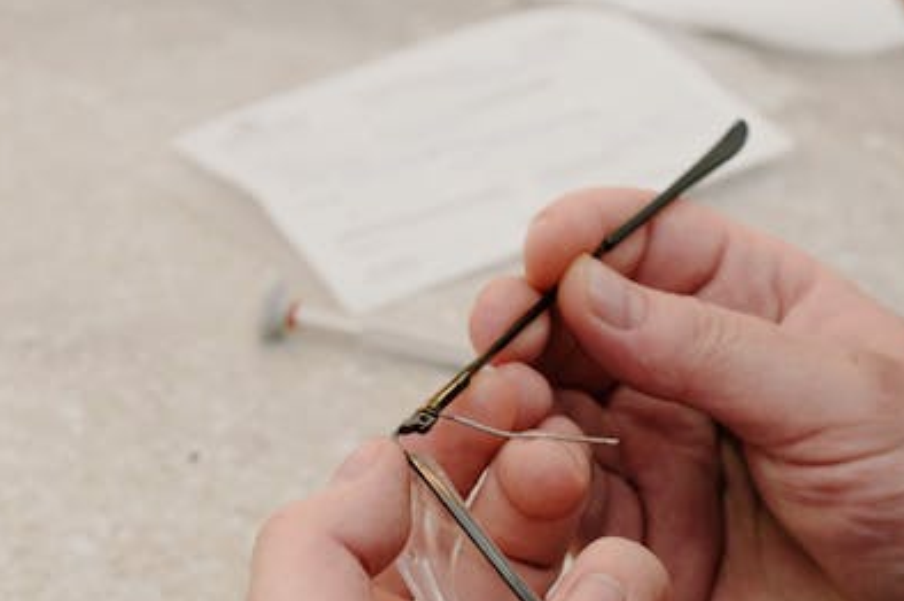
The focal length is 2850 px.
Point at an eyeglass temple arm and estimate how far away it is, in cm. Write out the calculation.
Pixel: (604, 248)
Endpoints: (398, 432), (746, 125)
Size in pixels = √((746 - 398)² + (432 - 125)²) = 464 px
True size ≈ 10.8 cm
Depth = focal length × true size / size in pixels = 2850 × 10.8 / 464 = 66.3 cm
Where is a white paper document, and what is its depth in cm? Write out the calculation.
Pixel: (471, 145)
Endpoints: (214, 173), (733, 95)
Size in pixels = √((733 - 214)² + (173 - 95)²) = 525 px
True size ≈ 15.7 cm
Depth = focal length × true size / size in pixels = 2850 × 15.7 / 525 = 85.2 cm
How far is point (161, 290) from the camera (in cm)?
78.5
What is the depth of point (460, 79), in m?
0.891
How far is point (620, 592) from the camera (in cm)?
60.8
